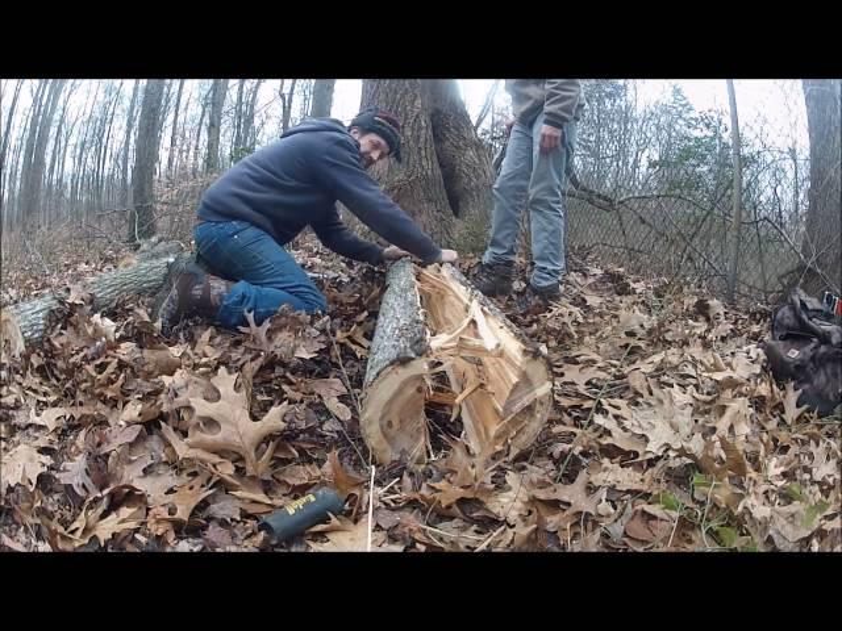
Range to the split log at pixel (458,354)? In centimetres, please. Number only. 198.8
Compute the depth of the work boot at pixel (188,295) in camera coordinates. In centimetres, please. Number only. 253.4
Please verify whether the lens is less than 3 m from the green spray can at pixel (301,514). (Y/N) Y
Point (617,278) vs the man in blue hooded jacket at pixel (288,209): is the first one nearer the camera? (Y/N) Y
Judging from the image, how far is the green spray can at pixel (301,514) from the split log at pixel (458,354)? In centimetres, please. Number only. 57.4
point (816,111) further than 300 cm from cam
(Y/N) N
